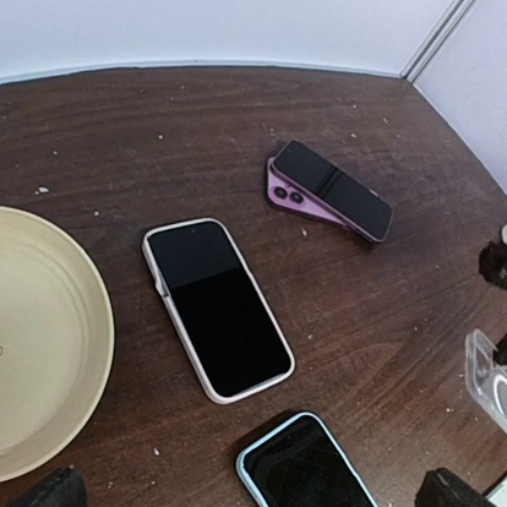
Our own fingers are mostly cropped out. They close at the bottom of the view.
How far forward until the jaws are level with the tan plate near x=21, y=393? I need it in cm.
12.4 cm

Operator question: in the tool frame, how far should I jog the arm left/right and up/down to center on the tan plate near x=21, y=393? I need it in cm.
Left 15.3 cm; down 7.8 cm

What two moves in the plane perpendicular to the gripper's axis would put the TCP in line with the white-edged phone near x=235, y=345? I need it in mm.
Left 13 mm; down 82 mm

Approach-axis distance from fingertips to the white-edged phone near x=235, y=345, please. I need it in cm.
19.8 cm

